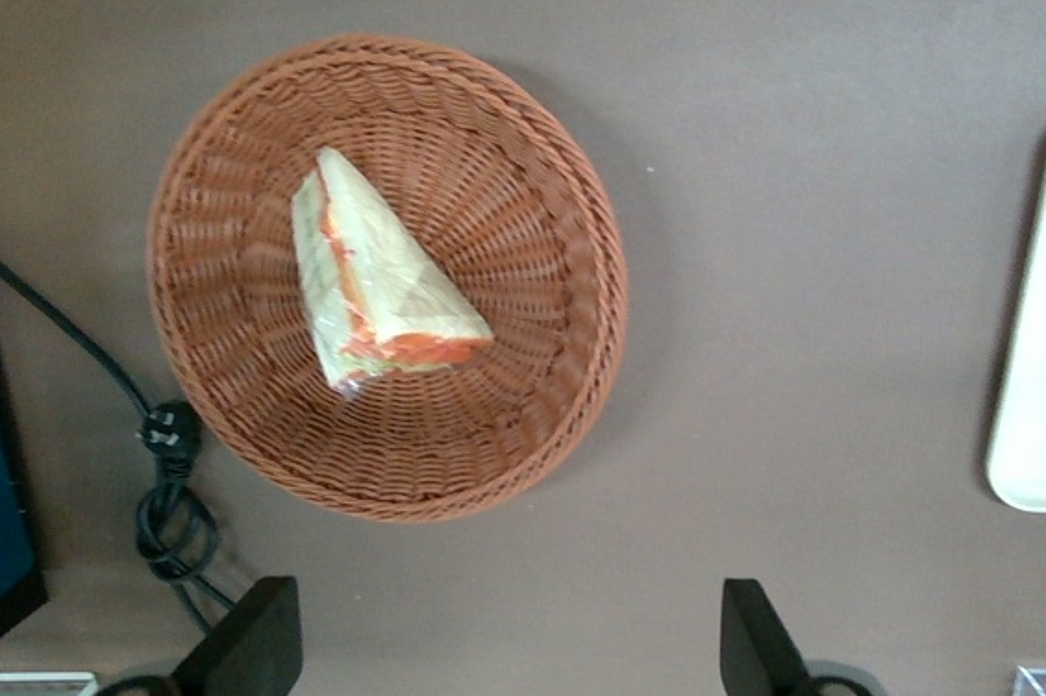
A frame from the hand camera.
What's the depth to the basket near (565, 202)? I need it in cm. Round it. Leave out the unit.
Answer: 42
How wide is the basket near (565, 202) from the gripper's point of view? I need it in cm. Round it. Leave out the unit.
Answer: 29
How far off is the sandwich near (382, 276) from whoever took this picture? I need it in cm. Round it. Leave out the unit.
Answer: 38
